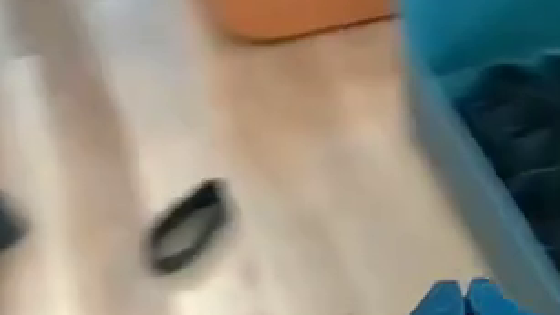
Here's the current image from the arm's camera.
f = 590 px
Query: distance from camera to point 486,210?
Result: 26.8 cm
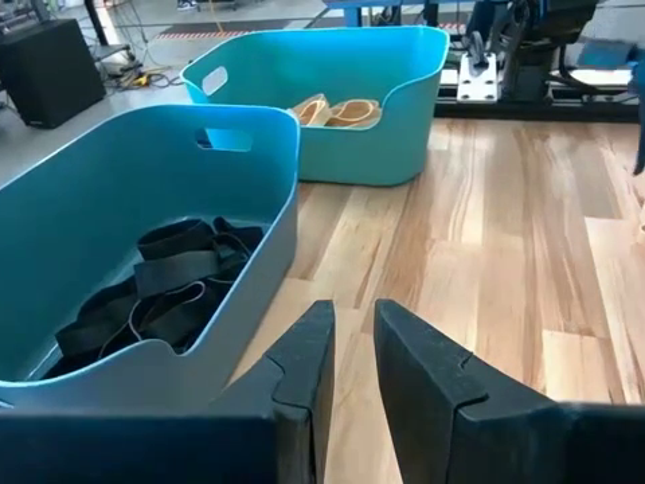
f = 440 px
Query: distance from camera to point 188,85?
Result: 44.3 cm
